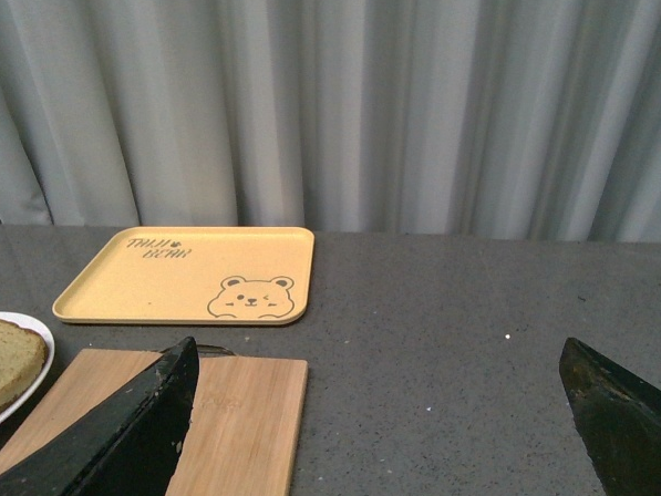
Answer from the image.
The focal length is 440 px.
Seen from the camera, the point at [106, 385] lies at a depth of 0.427 m.
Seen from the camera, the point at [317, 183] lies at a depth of 0.725 m.
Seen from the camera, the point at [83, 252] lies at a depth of 0.683 m.
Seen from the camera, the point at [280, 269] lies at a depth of 0.629 m.
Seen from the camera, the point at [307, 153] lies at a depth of 0.704 m.
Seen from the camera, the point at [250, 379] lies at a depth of 0.422 m.
